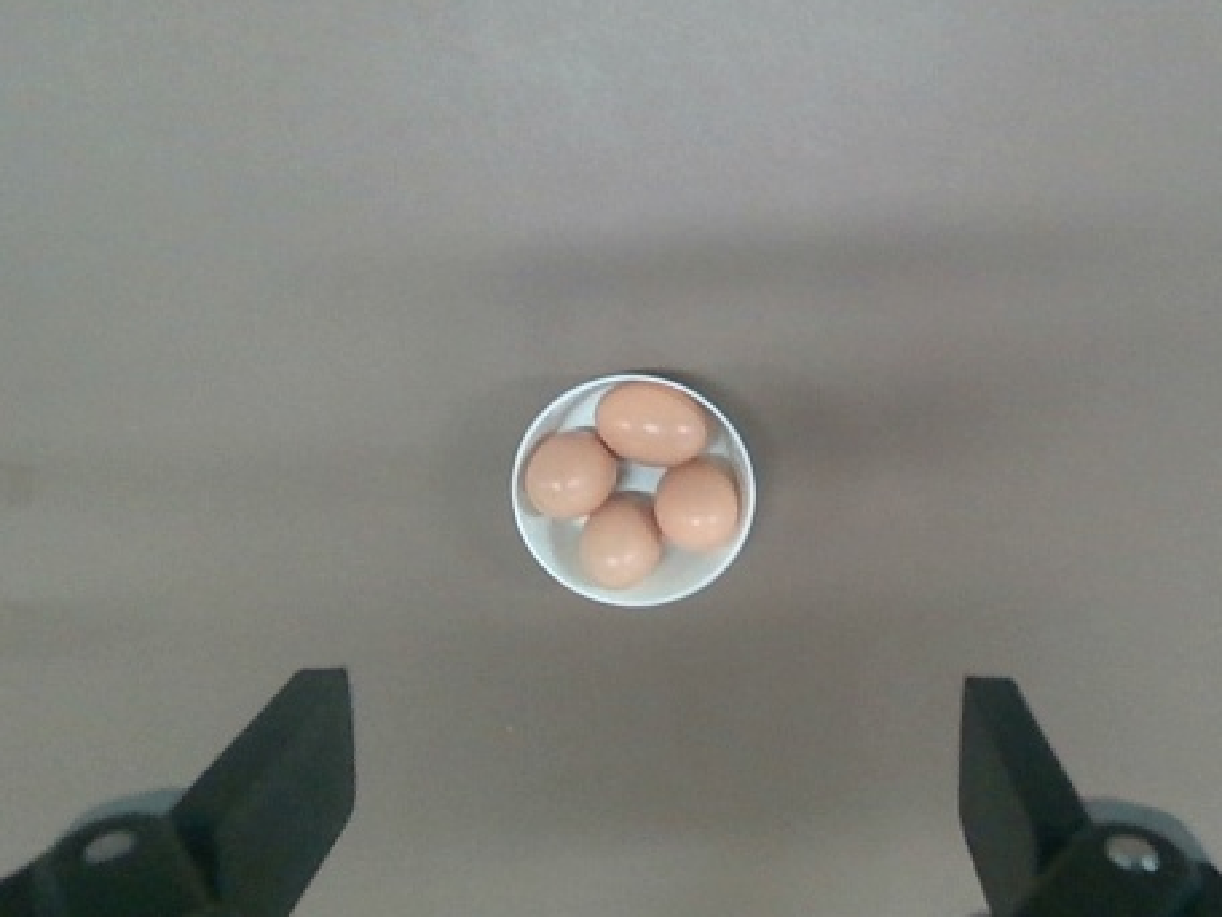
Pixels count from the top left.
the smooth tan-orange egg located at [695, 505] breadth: 4.2 cm
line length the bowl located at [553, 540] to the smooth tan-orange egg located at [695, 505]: 7.8 cm
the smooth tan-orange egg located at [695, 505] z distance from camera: 50.8 cm
